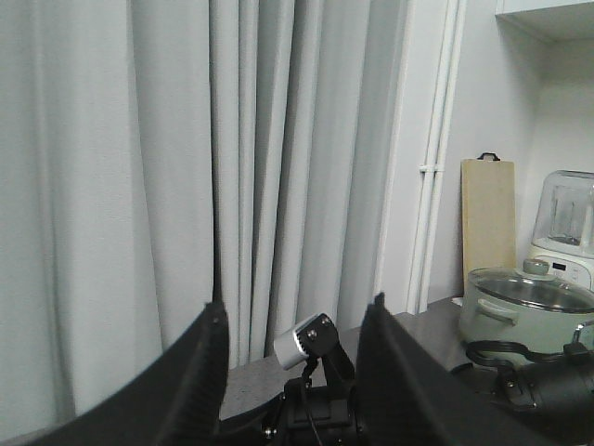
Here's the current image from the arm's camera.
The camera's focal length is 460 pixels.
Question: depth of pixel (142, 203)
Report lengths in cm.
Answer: 60.6 cm

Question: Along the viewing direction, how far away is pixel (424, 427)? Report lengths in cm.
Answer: 6.8 cm

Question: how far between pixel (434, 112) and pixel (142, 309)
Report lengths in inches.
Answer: 30.2 in

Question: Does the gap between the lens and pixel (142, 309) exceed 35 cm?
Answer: yes

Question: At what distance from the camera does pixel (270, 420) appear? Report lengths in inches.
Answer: 14.8 in

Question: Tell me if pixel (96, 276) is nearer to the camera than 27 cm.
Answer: no

